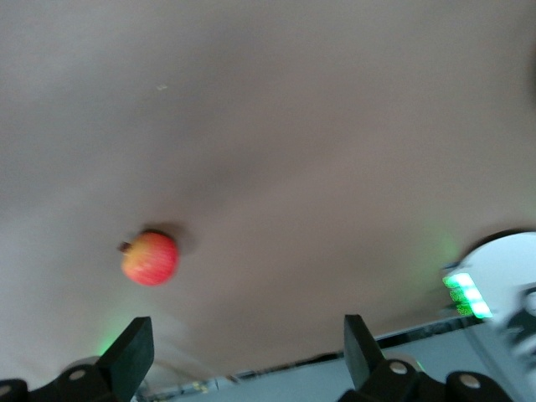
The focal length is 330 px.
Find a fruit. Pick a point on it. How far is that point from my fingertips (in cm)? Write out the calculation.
Where the fingertips would meet: pixel (248, 320), depth ≈ 16.4 cm
Fruit: pixel (152, 257), depth ≈ 44.9 cm
Forward = object depth − fingertip depth = 44.9 − 16.4 = 28.5 cm
Right of the fingertips ≈ -15.3 cm
Down from the fingertips ≈ 1.7 cm
Straight-line distance = √(forward² + right² + down²) = √(28.5² + (-15.3)² + 1.7²) = 32.4 cm
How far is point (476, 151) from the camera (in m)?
0.406
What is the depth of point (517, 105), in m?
0.366
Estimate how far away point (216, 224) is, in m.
0.493
